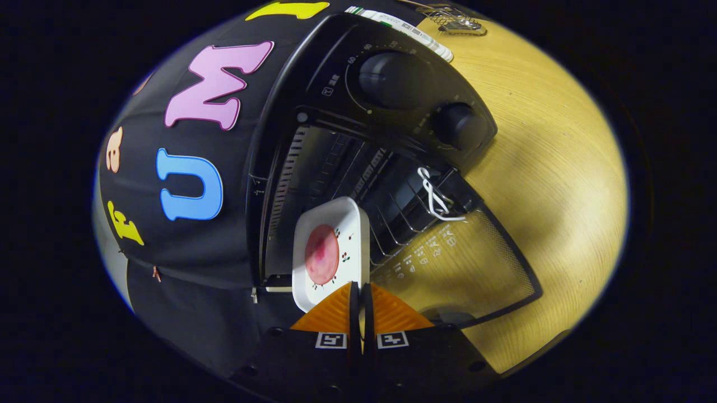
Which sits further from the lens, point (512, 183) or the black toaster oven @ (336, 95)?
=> Point (512, 183)
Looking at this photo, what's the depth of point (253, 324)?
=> ~0.697 m
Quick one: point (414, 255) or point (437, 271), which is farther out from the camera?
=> Point (414, 255)
